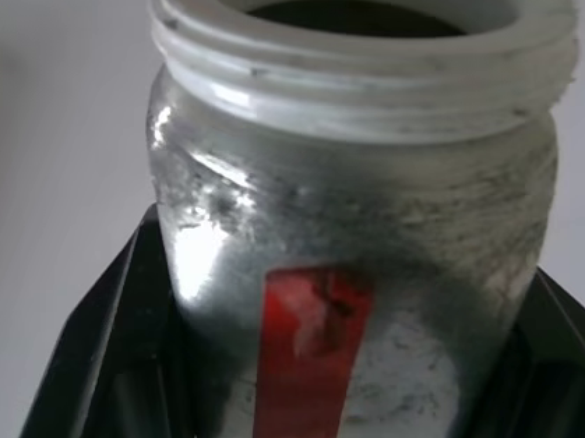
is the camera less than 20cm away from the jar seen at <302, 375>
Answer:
yes
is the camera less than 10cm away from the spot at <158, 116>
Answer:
yes
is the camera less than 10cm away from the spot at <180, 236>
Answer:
yes
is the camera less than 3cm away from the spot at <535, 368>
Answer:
no
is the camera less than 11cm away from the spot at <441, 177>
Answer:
yes
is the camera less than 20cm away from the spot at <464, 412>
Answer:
yes
